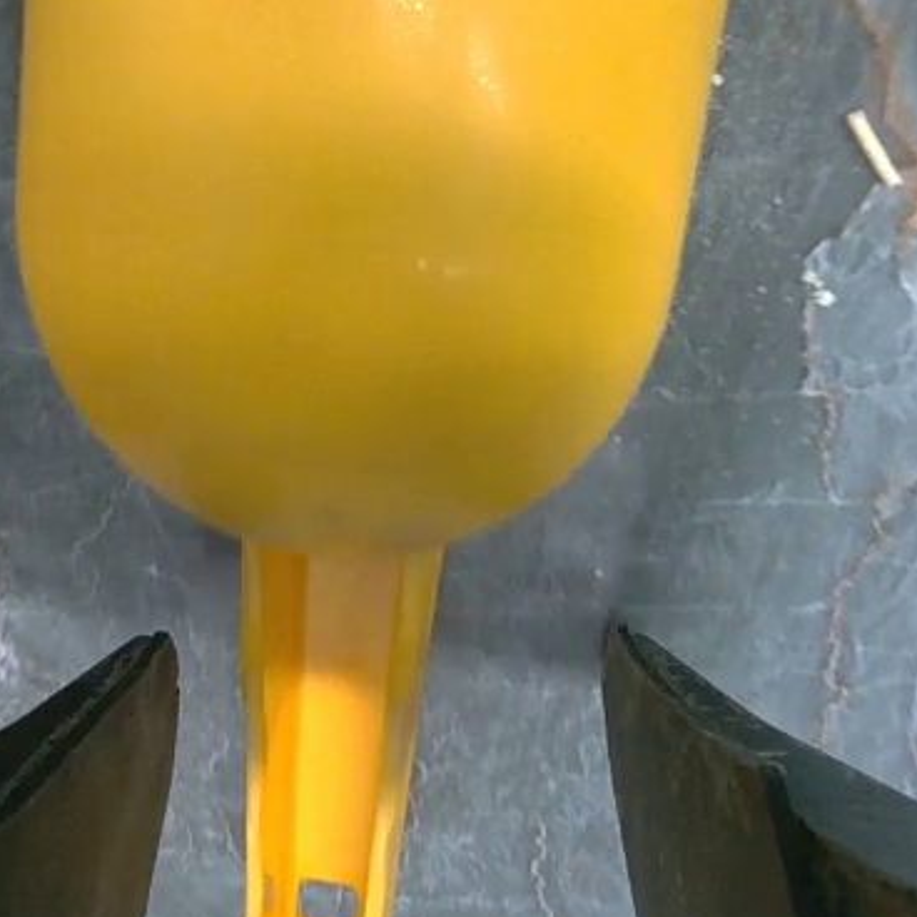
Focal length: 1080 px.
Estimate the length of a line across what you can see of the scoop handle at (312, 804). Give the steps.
Real size: about 2.2 cm
Edges: (248, 802), (405, 808)
Size in the image = sqrt((405 - 248)^2 + (808 - 802)^2) = 157 px
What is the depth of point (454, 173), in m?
0.078
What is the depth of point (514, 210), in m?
0.080
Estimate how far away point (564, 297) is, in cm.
8.5
